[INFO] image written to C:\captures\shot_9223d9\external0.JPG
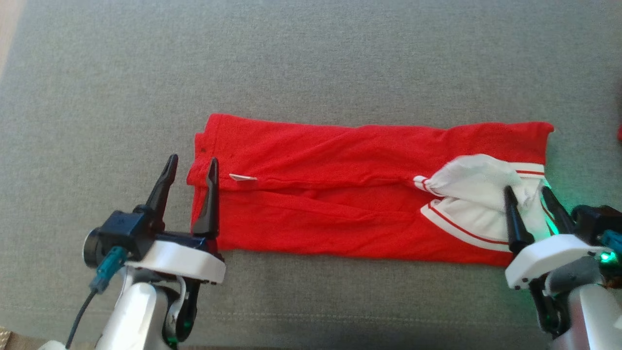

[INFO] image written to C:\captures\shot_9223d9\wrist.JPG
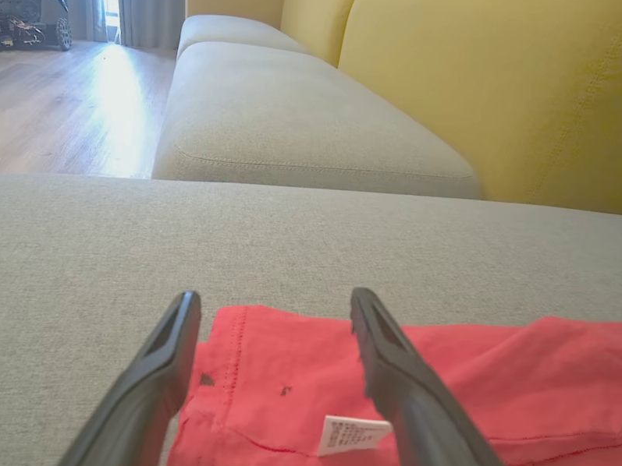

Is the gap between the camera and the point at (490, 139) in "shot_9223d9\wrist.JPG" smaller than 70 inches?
Yep

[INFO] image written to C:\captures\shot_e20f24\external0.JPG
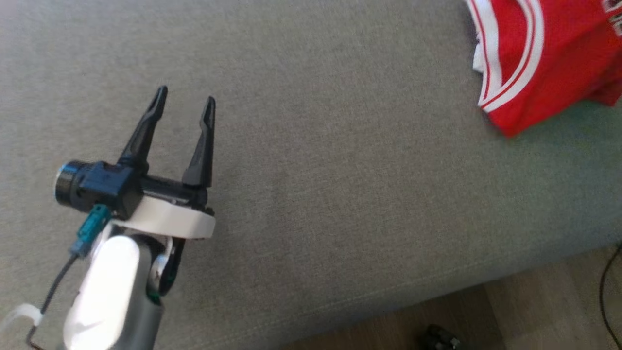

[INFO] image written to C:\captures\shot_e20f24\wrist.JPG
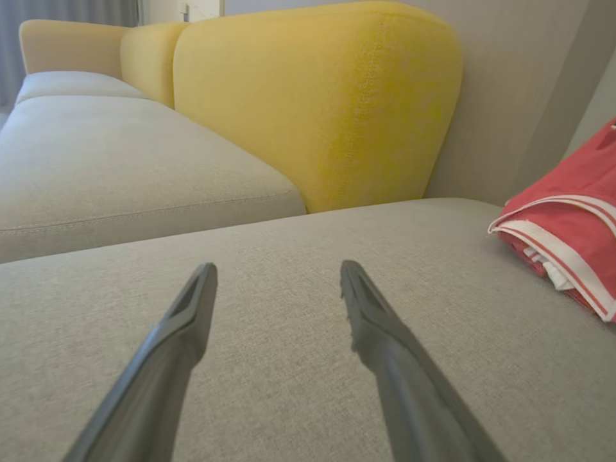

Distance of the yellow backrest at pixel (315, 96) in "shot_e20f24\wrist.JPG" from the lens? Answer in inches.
Roughly 25.0 inches

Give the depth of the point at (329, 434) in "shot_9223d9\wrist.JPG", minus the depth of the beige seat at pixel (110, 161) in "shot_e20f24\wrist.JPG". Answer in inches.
-15.0 inches

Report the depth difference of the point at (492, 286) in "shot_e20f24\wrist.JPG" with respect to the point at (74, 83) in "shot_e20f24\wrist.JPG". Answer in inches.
Roughly -45.0 inches

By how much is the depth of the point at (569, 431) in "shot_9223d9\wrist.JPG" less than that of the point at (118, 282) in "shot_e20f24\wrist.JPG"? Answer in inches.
2.2 inches

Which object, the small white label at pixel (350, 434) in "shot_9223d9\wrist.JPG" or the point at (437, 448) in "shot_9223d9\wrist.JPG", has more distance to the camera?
The small white label at pixel (350, 434) in "shot_9223d9\wrist.JPG"

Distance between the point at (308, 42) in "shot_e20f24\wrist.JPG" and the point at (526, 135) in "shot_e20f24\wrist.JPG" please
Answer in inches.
Roughly 18.6 inches

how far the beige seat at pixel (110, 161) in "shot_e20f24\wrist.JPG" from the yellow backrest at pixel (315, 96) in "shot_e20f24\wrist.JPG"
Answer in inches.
Roughly 16.0 inches

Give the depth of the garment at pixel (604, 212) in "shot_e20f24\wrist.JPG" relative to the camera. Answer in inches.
Roughly 12.4 inches

